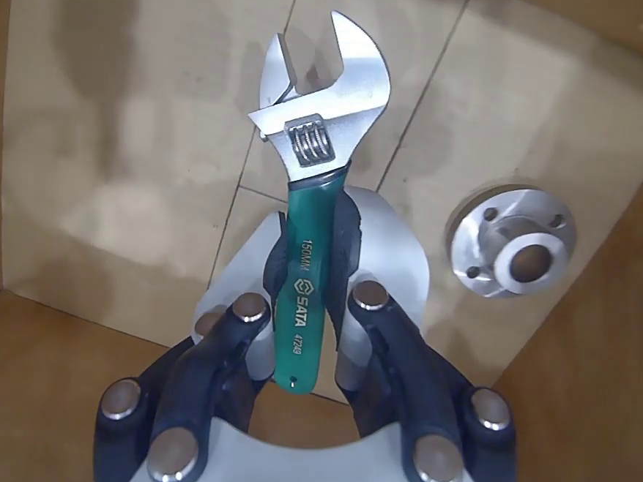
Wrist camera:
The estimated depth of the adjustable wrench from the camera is 0.113 metres.
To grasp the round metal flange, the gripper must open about 0.059 metres.
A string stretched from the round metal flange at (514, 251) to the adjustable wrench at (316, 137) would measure 0.103 metres.
